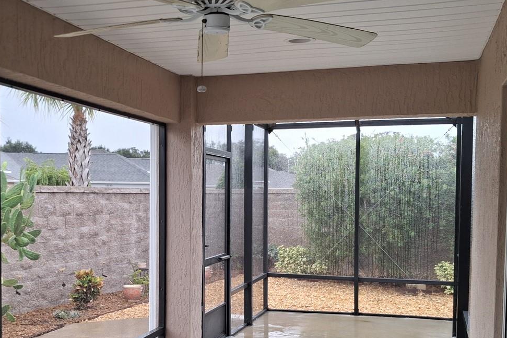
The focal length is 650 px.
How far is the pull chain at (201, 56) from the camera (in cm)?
237.5
